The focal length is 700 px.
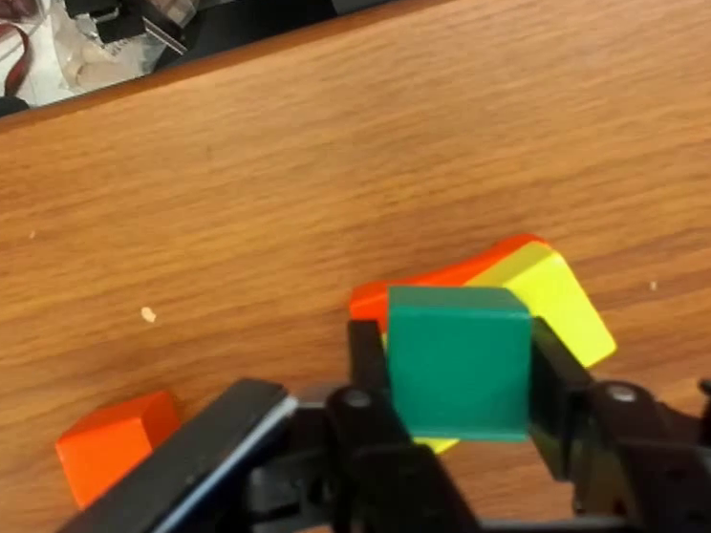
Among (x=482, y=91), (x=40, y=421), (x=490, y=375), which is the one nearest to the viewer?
(x=490, y=375)

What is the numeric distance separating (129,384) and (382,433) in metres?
0.17

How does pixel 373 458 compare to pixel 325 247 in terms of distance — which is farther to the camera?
pixel 325 247

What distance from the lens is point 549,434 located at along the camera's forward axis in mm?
149

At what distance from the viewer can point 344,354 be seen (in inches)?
9.59

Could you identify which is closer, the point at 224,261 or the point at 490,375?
the point at 490,375

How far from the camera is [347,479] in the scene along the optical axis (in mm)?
102

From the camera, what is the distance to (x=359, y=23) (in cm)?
23.1

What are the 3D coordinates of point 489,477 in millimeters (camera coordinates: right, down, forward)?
(47, 74, 245)

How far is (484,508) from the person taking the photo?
0.25 m

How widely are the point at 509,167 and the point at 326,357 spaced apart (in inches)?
3.51

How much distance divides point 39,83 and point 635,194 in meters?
1.00

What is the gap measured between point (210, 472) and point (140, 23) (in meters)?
0.31

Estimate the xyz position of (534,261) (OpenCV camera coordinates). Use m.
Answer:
(0.046, -0.001, 0.184)

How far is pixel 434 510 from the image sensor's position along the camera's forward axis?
0.09 m

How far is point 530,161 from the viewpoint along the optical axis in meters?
0.23

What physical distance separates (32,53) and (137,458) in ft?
3.19

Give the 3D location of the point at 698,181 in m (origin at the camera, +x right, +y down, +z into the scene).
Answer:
(0.109, -0.027, 0.228)

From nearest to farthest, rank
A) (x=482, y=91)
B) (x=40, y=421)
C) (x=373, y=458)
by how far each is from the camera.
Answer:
(x=373, y=458), (x=482, y=91), (x=40, y=421)

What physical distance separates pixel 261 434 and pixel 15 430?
0.18m

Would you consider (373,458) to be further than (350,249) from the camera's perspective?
No

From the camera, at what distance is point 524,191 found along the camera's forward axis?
0.762ft

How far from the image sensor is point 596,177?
230mm
